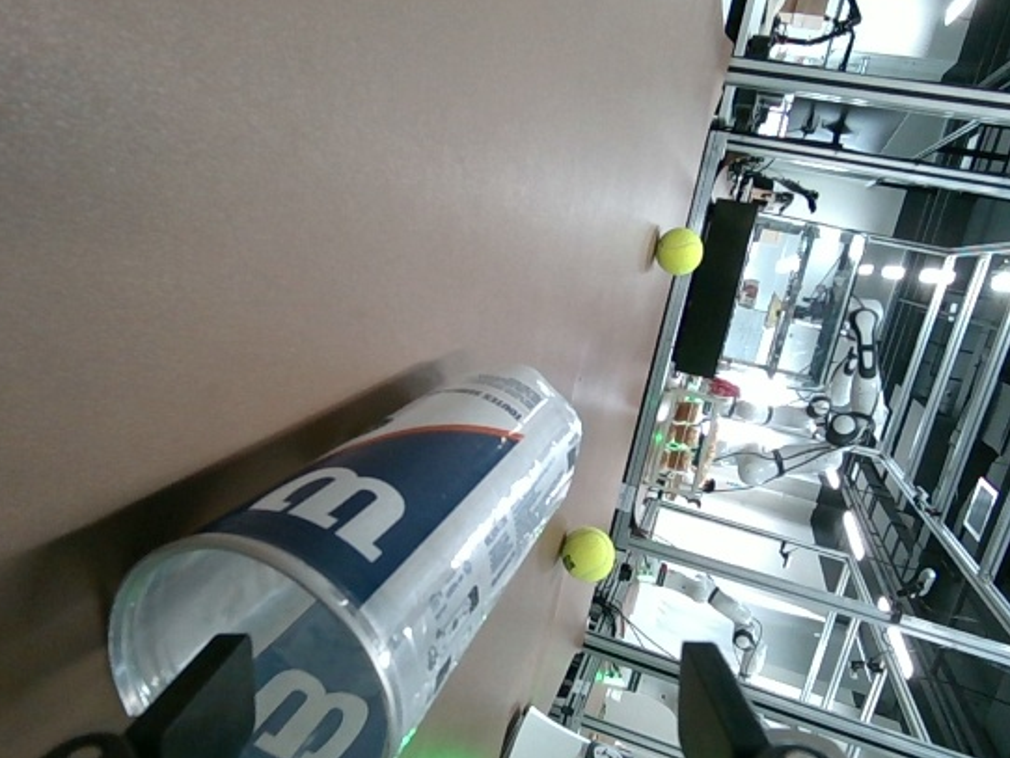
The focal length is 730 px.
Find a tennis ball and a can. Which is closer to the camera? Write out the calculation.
Tennis ball: pixel (587, 550), depth ≈ 89.8 cm
Can: pixel (360, 572), depth ≈ 16.7 cm
Compare the depths: 16.7 < 89.8
Closer: can
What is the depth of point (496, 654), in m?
0.66
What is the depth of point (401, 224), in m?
0.26
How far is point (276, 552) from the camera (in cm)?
16.1
